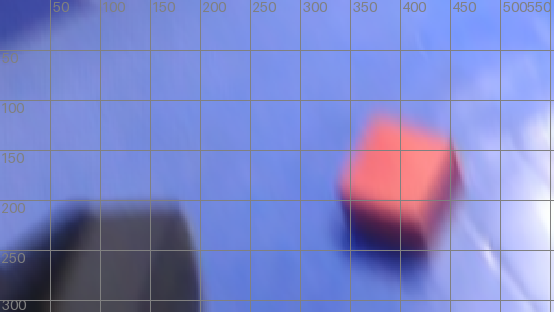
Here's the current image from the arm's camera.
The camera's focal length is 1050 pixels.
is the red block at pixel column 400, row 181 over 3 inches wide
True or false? false
